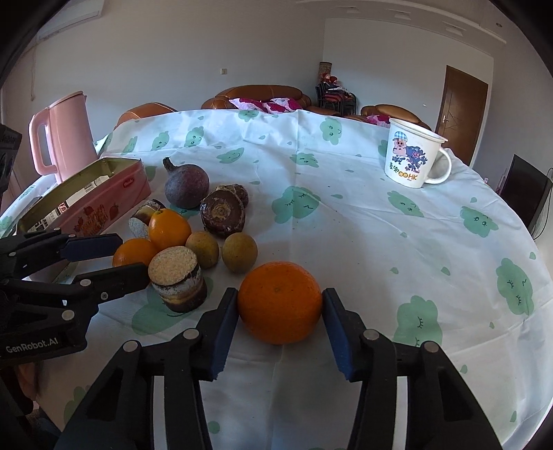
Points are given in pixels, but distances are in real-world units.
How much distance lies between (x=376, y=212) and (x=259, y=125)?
0.953 feet

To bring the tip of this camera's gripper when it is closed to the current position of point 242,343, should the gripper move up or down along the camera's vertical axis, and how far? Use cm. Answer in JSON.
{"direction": "down", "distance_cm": 2.4}

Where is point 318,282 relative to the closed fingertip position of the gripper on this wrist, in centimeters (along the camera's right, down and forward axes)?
(2.7, -0.6, 1.7)

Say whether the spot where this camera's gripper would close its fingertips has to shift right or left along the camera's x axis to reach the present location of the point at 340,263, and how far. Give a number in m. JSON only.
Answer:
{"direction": "right", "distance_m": 0.047}

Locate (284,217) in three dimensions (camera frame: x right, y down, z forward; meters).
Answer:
(0.005, -0.020, 0.195)

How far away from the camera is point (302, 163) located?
0.307m

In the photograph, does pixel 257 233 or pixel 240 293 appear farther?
pixel 257 233

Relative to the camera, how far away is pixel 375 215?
8.51 inches

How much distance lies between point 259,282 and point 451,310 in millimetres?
157

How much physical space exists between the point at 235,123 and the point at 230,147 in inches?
2.64

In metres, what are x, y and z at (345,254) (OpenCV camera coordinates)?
(0.054, 0.013, 0.166)

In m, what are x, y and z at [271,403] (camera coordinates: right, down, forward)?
(-0.004, 0.083, 0.084)

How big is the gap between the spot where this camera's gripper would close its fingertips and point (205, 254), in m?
0.060

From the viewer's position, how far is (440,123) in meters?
2.621

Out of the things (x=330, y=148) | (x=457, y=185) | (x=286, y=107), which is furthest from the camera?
(x=286, y=107)

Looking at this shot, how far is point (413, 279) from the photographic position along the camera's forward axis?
0.151 m

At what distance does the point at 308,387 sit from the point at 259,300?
5.4cm

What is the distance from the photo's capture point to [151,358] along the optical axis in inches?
2.38

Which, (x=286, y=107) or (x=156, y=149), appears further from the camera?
(x=286, y=107)

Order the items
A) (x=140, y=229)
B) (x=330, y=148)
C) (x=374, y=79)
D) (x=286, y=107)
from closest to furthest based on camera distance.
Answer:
(x=140, y=229) → (x=330, y=148) → (x=286, y=107) → (x=374, y=79)

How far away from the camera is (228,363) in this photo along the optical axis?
0.100 meters

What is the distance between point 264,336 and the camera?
0.101 meters

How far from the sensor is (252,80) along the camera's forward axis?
8.484 ft

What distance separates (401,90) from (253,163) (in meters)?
4.301

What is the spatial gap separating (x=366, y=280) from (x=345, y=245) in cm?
3.8

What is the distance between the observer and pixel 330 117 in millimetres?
376

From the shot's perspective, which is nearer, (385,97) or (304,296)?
(304,296)
